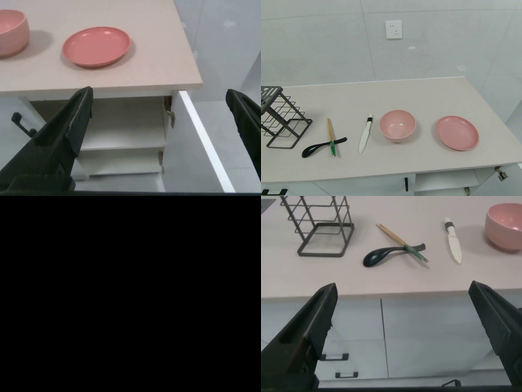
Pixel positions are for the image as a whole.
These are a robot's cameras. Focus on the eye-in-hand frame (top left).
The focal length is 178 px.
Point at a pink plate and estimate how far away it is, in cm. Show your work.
Position in the image: (96, 46)
Endpoints: (62, 47), (129, 47)
Apparent size = 129 − 62 = 67 px
Real size ≈ 16.4 cm
Distance from the camera = focal length × real size ÷ apparent size = 178 × 16.4 ÷ 67 = 43.6 cm
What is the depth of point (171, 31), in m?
0.506
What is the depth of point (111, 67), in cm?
42.2
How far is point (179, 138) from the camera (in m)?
0.468
